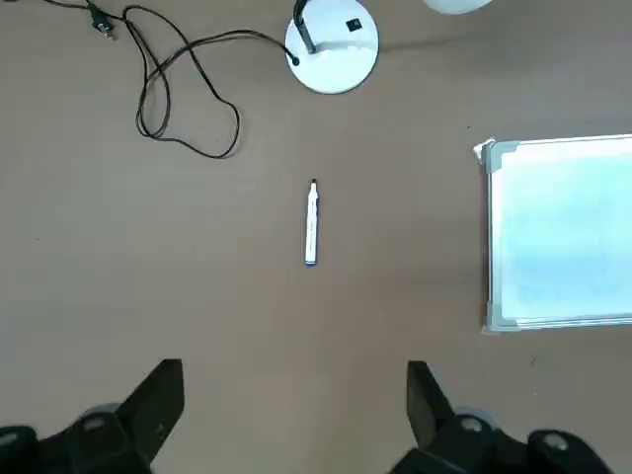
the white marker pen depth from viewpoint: 23.7 in.
